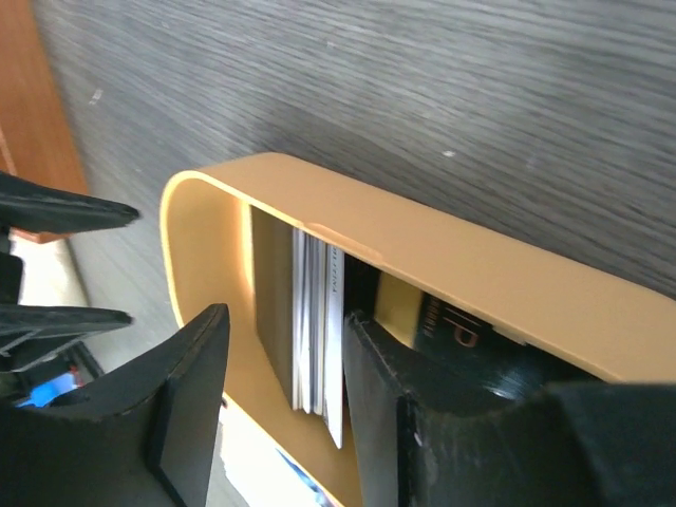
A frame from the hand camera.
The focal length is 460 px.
Measured from the camera, is the spot at (x=547, y=221) farther than the spot at (x=195, y=379)? (yes/no)

yes

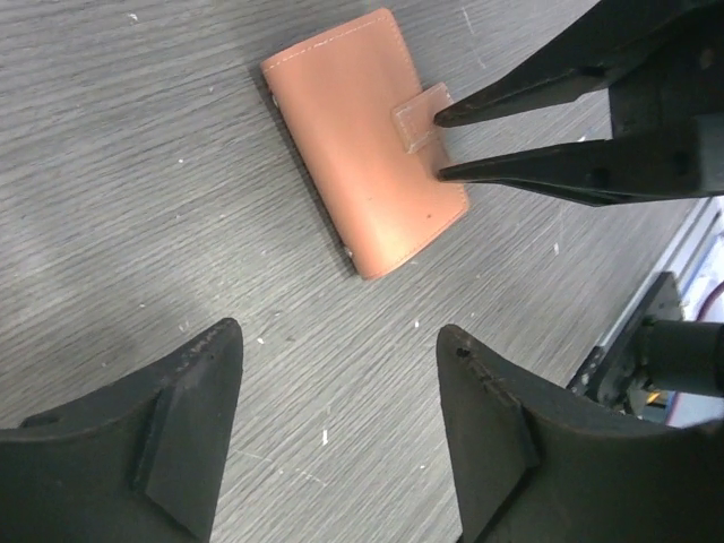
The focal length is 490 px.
Measured from the camera, is the spot at (x=45, y=405) farther than the spot at (x=525, y=425)? (yes/no)

yes

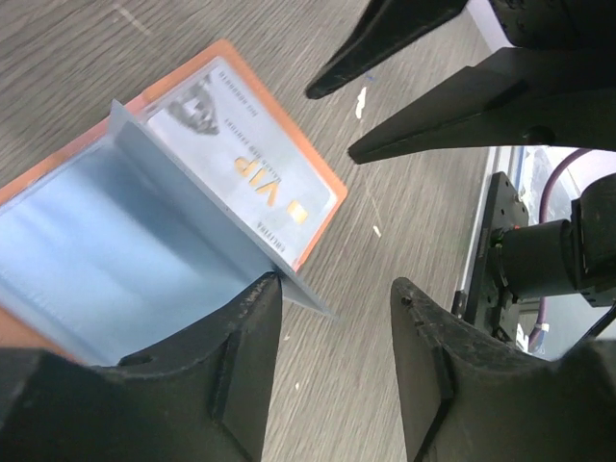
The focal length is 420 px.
Measured from the camera, is the spot at (x=500, y=198) farther than the spot at (x=219, y=85)? (yes/no)

yes

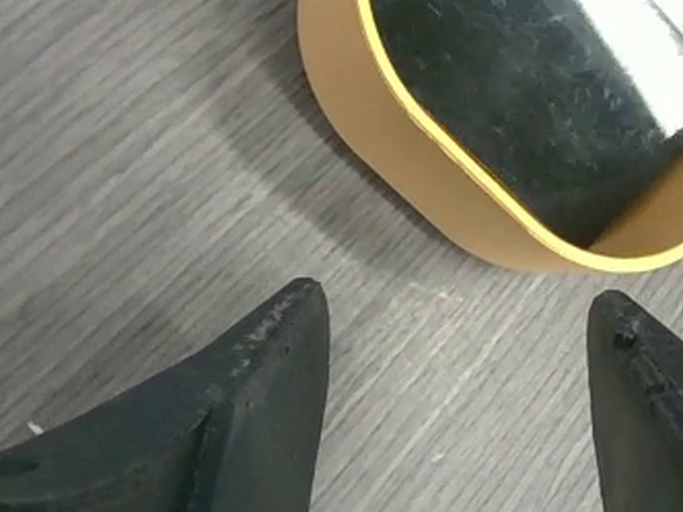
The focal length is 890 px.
Measured from the camera, is the spot at (x=605, y=385) farther than the spot at (x=93, y=155)? (yes/no)

no

